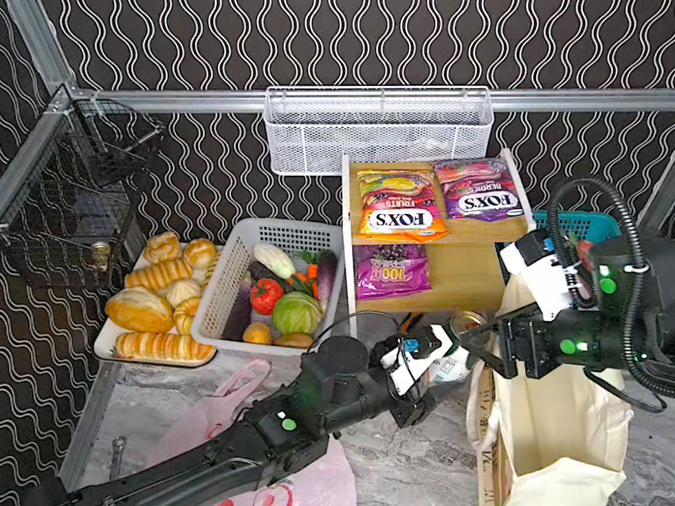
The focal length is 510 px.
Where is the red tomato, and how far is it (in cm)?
(264, 293), 107.2 cm
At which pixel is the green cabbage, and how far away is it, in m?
(297, 313), 1.009 m
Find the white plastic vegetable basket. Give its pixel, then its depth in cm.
(272, 287), 107.8 cm
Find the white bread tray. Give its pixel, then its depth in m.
(106, 345), 1.059 m
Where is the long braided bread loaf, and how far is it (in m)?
(131, 344), 1.029 m
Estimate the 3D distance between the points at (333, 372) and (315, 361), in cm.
2.5
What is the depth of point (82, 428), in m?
1.001
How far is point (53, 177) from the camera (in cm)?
93.2
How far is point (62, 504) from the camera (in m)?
0.429
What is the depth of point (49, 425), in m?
0.908
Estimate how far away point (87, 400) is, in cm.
103.6
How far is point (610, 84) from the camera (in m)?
0.951
